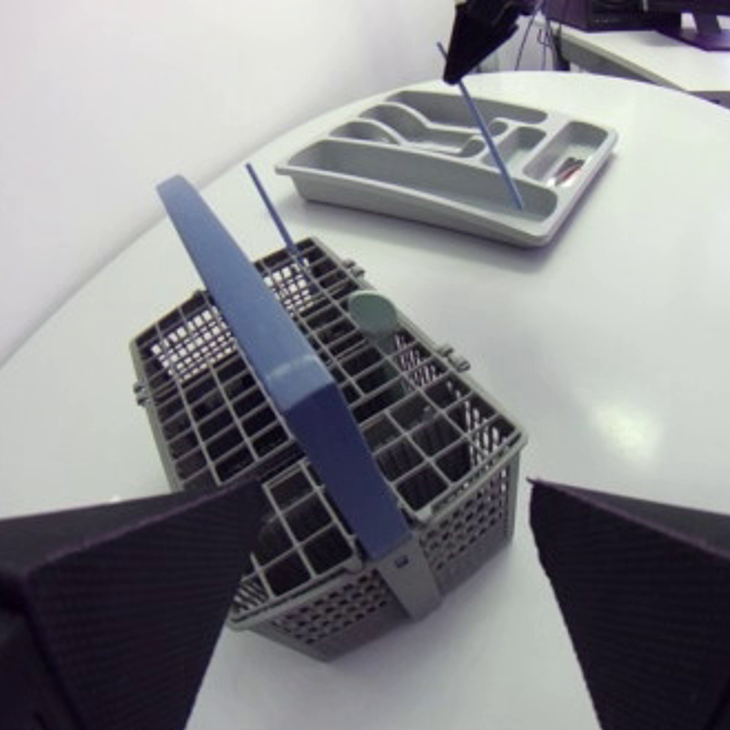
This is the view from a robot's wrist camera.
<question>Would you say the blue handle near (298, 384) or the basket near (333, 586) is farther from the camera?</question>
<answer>The basket.</answer>
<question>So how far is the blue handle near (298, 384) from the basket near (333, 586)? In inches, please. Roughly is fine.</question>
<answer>Approx. 4 inches.</answer>
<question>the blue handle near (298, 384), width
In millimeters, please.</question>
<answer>Approx. 16 millimeters.</answer>
